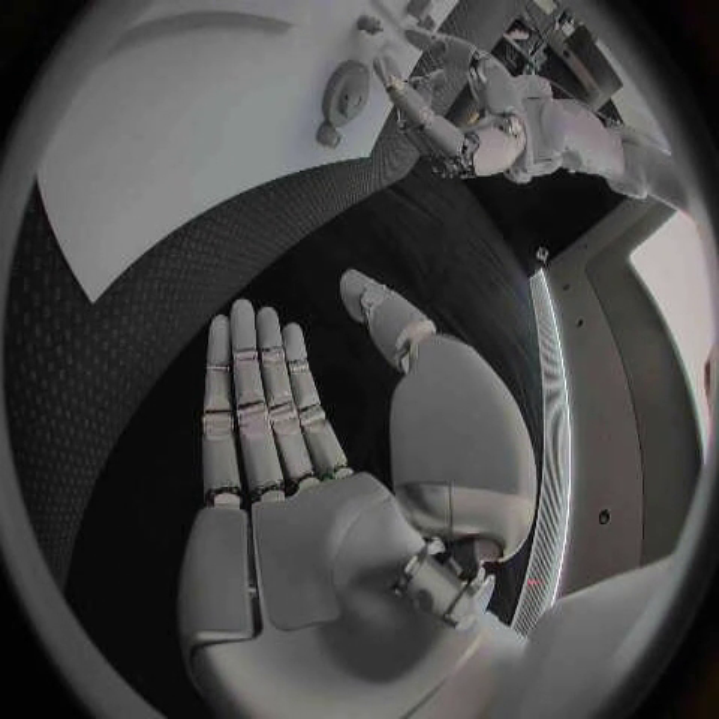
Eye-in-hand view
Find the depth of pixel (222, 198). (Unit: cm) Answer: The depth of pixel (222, 198) is 12.1 centimetres.
Is pixel (330, 199) nearer the camera than pixel (469, 300) is? (Y/N) Answer: Y
Pixel (232, 189) closer than pixel (522, 393)? (Y/N) Answer: Y
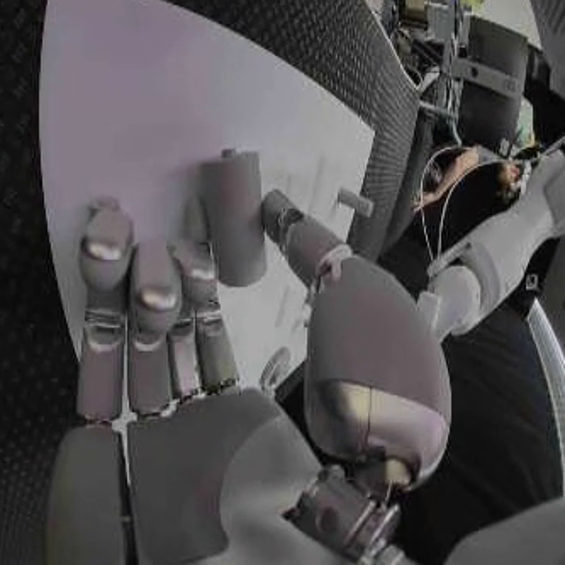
Find the depth of pixel (353, 241). (Unit: cm) Answer: The depth of pixel (353, 241) is 43.2 centimetres.
Is pixel (124, 177) nearer the camera than pixel (313, 21) is? (Y/N) Answer: Y
Pixel (148, 129) closer than pixel (330, 201)? (Y/N) Answer: Y
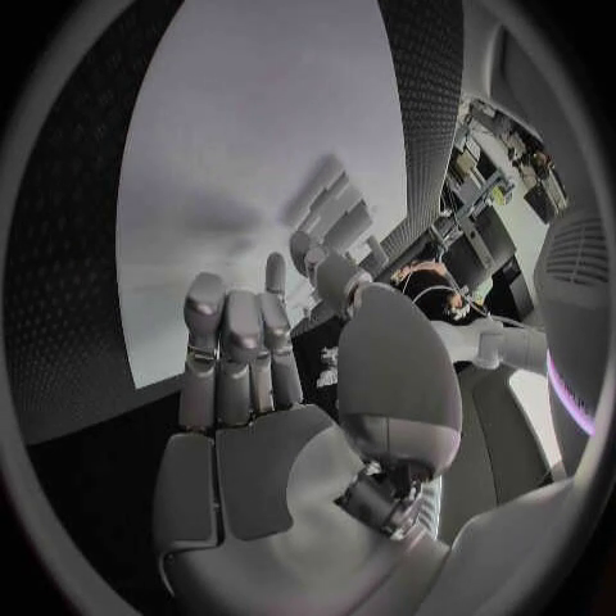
Find the depth of pixel (216, 163). (Unit: cm) Answer: The depth of pixel (216, 163) is 6.9 centimetres.
Is pixel (413, 139) nearer the camera than pixel (412, 232) is? (Y/N) Answer: Y
Pixel (306, 125) closer than pixel (258, 207)? (Y/N) Answer: Y
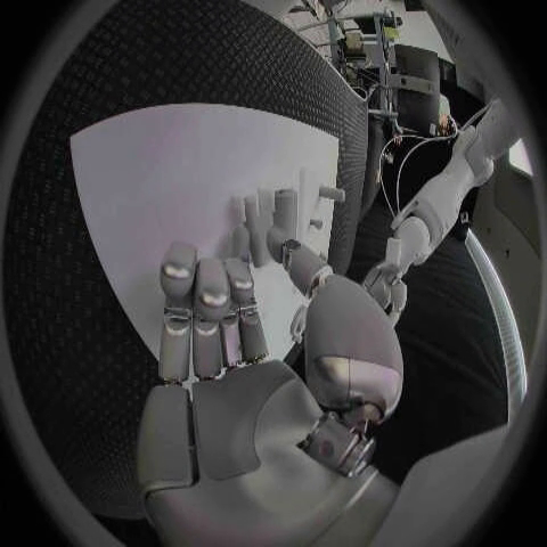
Find the depth of pixel (369, 195). (Unit: cm) Answer: The depth of pixel (369, 195) is 116.3 centimetres.
Is pixel (276, 298) nearer the camera than pixel (295, 137) is? (Y/N) Answer: N
Pixel (295, 106) closer than pixel (244, 135)? (Y/N) Answer: N
